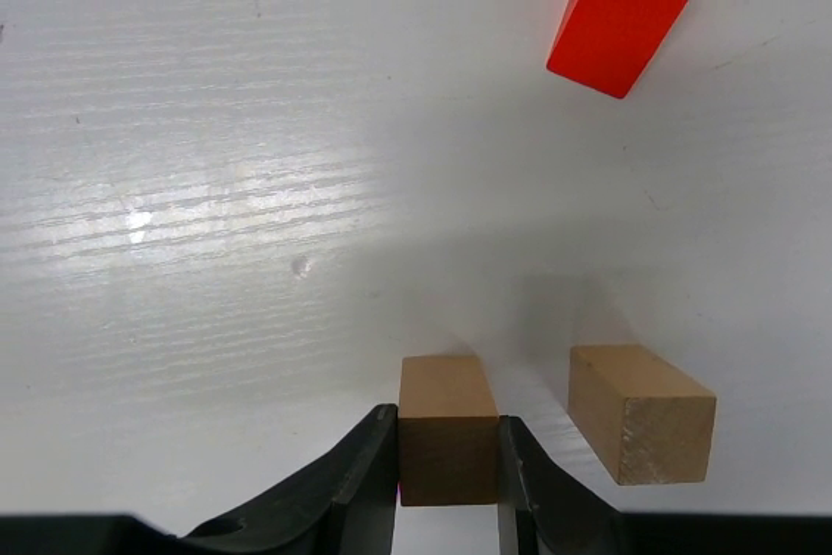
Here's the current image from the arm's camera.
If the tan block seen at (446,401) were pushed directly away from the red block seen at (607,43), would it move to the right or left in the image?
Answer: left
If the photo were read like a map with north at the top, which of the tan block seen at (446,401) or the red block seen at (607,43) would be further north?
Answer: the red block
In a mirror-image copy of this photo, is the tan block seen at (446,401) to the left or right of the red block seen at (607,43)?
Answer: right
